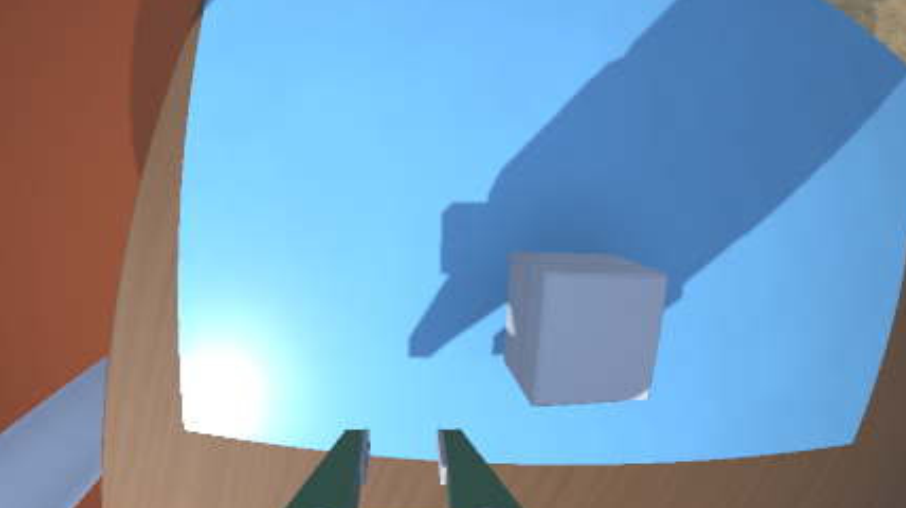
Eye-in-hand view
- If the end effector wanted to touch the cube, how should it shift along each of its own axes?
- 56 millimetres to the right, 42 millimetres up and 7 millimetres back
- How far do I need to slide sideways to line up with pixel (x=674, y=197)?
- 115 millimetres to the right
- Align with pixel (x=689, y=136): left or right?
- Right
- Along the approach vector, what's the offset from the TCP to pixel (x=674, y=197)?
- 40 millimetres
- From the tips of the fingers, how far is it to pixel (x=252, y=206)?
- 102 millimetres
- Pixel (x=689, y=136): how far in front of the fingers, along the direction the hand points?
- 40 millimetres
- If I want the jaws centered on pixel (x=689, y=136) vertically in the wrist view, how far up or down do I go?
- 111 millimetres up
- Up or down from the gripper's aim in the wrist cam: how far to pixel (x=674, y=197)?
- 83 millimetres up
